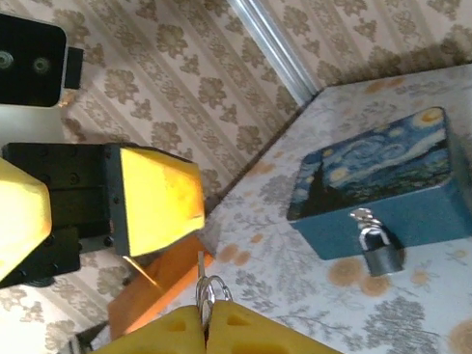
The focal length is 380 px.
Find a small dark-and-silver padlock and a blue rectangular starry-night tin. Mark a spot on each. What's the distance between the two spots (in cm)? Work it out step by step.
Small dark-and-silver padlock: pixel (382, 258), depth ~ 37.4 cm
Blue rectangular starry-night tin: pixel (405, 171), depth ~ 36.5 cm
Offset in the image plane ~ 8.8 cm
Depth offset = 37.4 - 36.5 = 0.9 cm
Straight-line distance = sqrt(offset in the image plane**2 + depth offset**2) = sqrt(8.8**2 + 0.9**2) = 8.8 cm
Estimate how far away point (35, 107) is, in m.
0.191
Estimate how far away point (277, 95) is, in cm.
87.9
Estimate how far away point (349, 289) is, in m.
0.399
